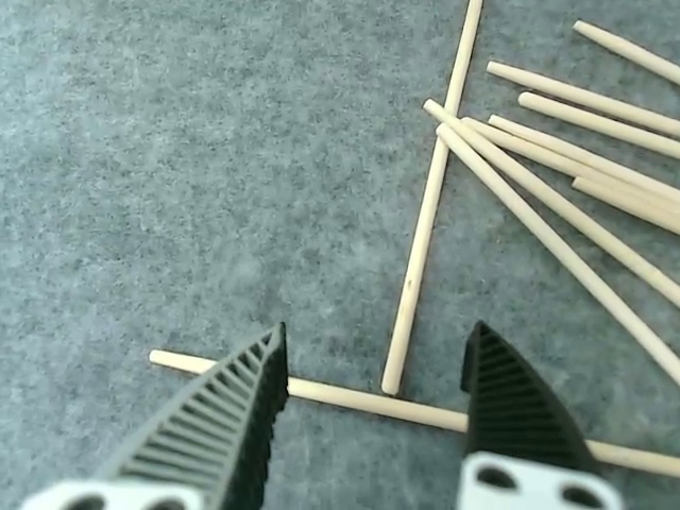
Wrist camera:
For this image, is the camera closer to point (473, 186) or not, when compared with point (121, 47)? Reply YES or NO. YES
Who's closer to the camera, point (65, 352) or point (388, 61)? point (65, 352)
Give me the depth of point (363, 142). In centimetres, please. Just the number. 19.5
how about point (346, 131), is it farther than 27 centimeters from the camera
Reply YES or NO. NO
